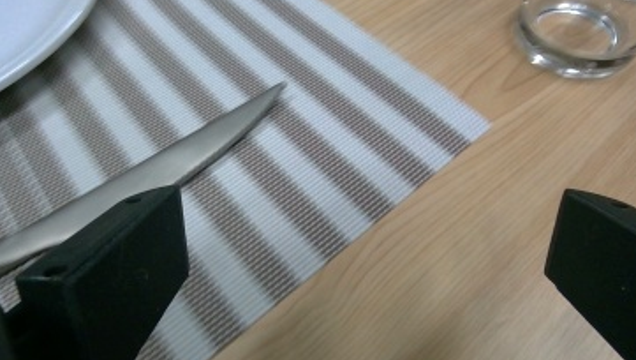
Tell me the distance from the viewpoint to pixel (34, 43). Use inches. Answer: Around 7.1 in.
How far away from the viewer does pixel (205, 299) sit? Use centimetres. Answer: Around 13.1 cm.
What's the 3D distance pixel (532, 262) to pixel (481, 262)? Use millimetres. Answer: Around 18 mm.
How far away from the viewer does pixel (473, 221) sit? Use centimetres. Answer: Around 14.2 cm.
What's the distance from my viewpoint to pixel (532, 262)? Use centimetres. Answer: Around 13.3 cm.
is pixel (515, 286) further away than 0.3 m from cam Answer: No.
